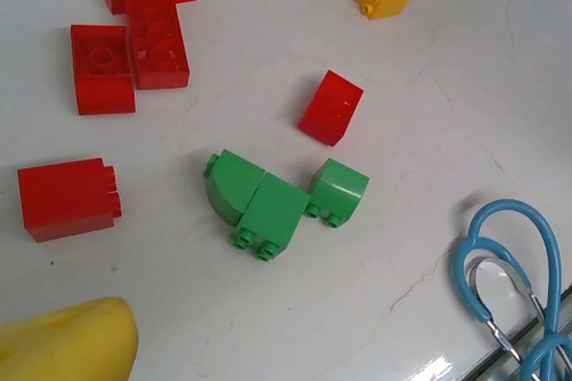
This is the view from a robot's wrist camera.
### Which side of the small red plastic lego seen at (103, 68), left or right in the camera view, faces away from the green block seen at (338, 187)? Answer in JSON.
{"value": "left"}

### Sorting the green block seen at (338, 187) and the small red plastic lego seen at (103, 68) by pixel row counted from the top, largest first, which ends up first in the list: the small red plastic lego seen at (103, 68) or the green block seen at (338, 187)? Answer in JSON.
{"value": "the green block"}

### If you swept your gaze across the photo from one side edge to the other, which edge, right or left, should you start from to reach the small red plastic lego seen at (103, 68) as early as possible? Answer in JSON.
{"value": "left"}

